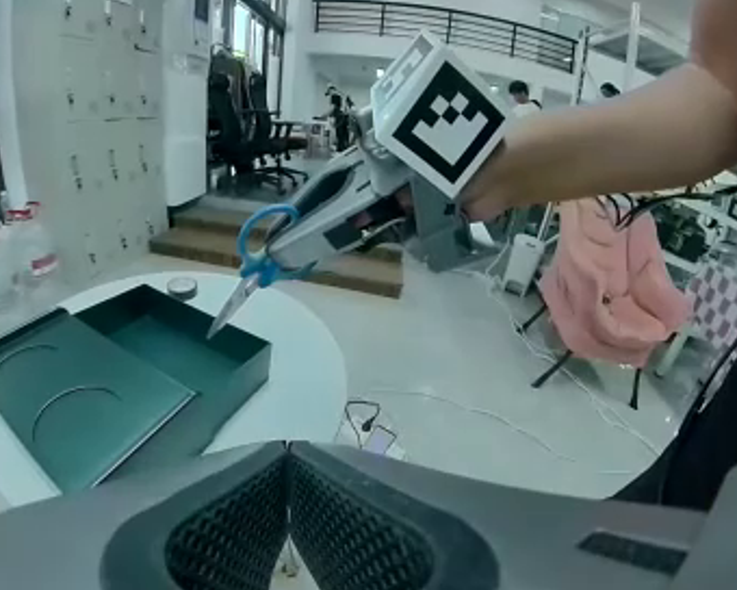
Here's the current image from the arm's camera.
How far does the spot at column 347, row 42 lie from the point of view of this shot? Roughly 688.4 centimetres
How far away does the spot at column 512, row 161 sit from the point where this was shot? Roughly 21.7 centimetres
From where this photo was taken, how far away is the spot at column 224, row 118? Roughly 287.3 centimetres
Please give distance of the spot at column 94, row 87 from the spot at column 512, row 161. Roughly 221.0 centimetres
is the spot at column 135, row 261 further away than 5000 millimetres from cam Nope
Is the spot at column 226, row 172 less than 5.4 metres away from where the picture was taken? Yep
